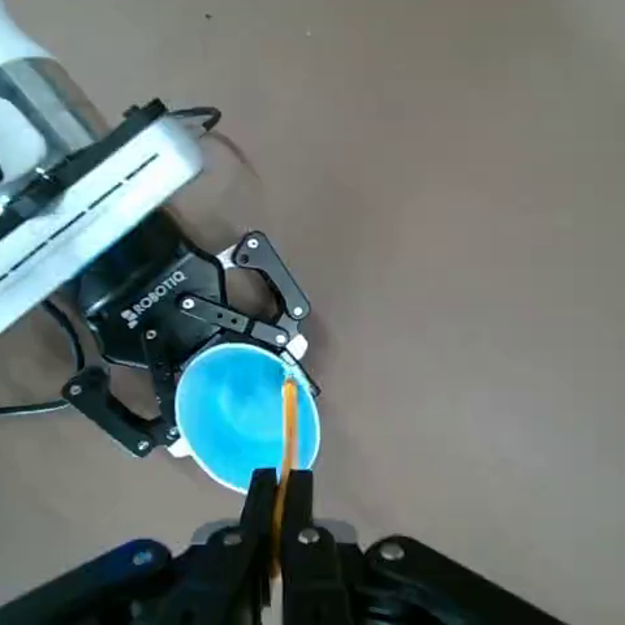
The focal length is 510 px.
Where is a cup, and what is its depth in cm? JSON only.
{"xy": [229, 389], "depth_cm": 31.8}
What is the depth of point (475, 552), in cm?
35.1
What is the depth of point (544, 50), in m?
0.36
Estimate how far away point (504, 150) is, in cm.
35.8
